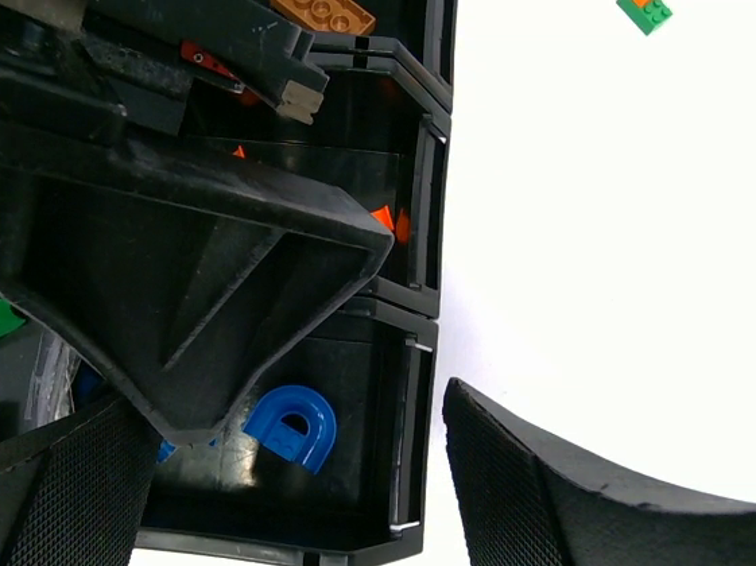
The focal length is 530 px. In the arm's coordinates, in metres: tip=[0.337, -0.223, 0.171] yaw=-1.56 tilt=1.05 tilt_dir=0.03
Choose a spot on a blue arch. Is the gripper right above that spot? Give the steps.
Blue arch: pixel (291, 429)
Where the gripper would land: (321, 400)
Offset right in the image ≈ -0.016 m
Offset up in the image ≈ -0.016 m
Image right, in the arm's axes = (cos(yaw), sin(yaw)) = (cos(-1.56), sin(-1.56)) = (0.011, -1.000)
Image up, in the arm's axes = (-sin(yaw), cos(yaw)) = (1.000, 0.011)
Move = offset right × image right + offset up × image up = -0.016 × (0.011, -1.000) + (-0.016) × (1.000, 0.011) = (-0.016, 0.016) m
New position = tip + move = (0.337, -0.223) + (-0.016, 0.016) = (0.321, -0.207) m
Distance to move = √((-0.016)² + 0.016²) = 0.023 m
Lined up (within 0.02 m)? 0.023 ≥ 0.02, so no
